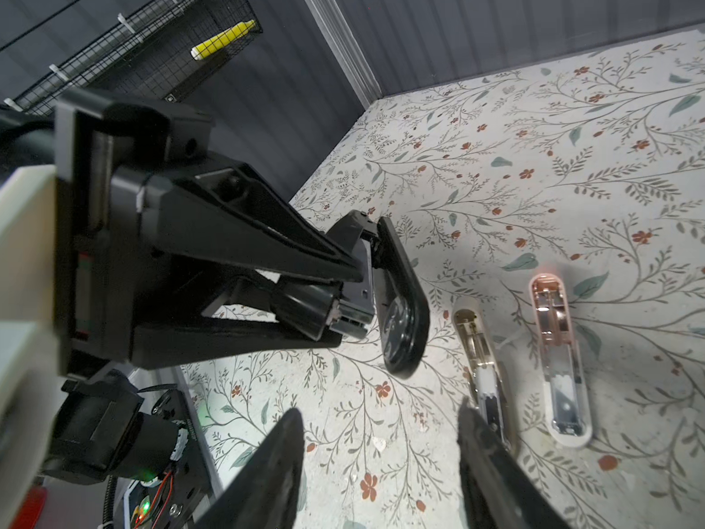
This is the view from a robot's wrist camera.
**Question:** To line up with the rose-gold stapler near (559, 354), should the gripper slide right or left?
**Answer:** right

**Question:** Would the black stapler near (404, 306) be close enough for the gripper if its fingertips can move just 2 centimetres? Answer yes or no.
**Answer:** No

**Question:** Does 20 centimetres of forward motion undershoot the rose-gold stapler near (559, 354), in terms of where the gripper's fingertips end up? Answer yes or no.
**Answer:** No

